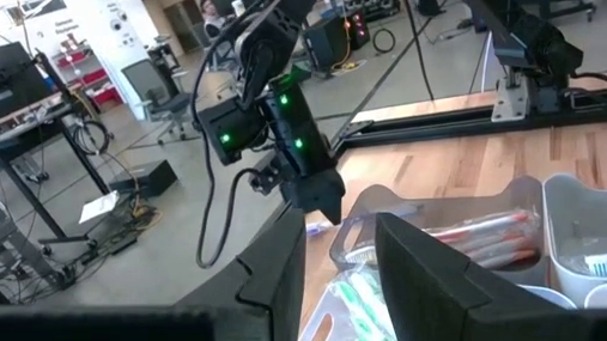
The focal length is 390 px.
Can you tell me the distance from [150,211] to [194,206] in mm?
413

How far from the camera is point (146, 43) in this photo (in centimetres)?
514.4

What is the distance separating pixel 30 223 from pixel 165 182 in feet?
3.71

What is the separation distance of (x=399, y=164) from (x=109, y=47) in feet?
17.42

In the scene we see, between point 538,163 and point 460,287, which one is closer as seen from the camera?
point 460,287

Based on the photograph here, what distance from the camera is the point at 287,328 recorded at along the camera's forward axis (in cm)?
7.9

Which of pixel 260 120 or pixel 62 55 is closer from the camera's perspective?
pixel 260 120

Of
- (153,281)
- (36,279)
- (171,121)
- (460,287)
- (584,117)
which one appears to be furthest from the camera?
(171,121)

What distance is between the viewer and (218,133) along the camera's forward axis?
457mm

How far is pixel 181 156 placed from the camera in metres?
4.11

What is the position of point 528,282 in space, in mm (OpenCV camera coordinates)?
(172, 86, 295)

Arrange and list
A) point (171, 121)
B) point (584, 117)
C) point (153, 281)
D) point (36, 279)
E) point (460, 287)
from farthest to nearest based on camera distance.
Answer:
point (171, 121)
point (36, 279)
point (153, 281)
point (584, 117)
point (460, 287)

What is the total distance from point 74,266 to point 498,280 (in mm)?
3270

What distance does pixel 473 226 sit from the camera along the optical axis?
0.39m

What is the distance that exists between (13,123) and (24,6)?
281.2 cm

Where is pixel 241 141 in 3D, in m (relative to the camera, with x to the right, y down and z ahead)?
(-0.075, -0.035, 0.468)

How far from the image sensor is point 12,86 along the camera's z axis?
8.663ft

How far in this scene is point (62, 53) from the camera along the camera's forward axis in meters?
4.93

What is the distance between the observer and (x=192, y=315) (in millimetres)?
36

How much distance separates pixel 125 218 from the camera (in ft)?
10.33

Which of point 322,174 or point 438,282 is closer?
point 438,282

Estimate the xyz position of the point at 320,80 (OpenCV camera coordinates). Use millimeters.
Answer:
(197, -1053, 4518)
